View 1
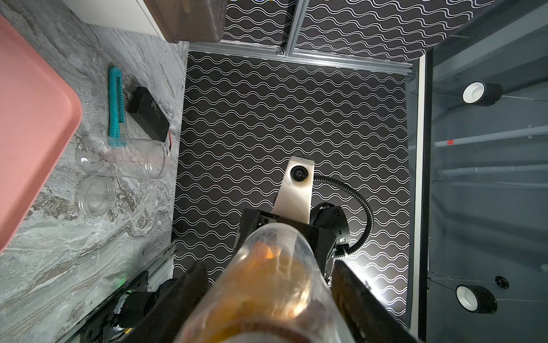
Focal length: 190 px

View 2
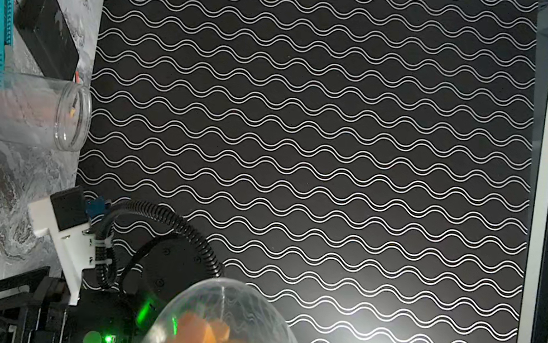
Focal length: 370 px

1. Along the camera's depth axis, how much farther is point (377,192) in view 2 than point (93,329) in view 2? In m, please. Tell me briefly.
Around 0.542 m, I think.
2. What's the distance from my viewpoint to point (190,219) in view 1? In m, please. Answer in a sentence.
I'd estimate 0.740 m.
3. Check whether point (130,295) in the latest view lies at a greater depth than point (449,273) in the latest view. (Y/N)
N
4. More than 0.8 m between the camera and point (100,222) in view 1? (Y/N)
N
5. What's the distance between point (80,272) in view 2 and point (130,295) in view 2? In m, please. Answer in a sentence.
They're about 0.051 m apart.
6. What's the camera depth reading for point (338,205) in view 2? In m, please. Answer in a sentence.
Its depth is about 0.823 m.
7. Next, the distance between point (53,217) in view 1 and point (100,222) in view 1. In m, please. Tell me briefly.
Looks like 0.094 m.
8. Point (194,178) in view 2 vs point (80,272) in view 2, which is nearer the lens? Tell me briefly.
Point (80,272) in view 2.
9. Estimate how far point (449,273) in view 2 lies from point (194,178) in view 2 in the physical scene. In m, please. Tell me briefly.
Somewhere around 0.557 m.
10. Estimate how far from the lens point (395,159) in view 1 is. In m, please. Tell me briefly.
0.802 m, roughly.
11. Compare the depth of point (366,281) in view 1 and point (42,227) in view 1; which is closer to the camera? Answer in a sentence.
The nearer one is point (42,227) in view 1.
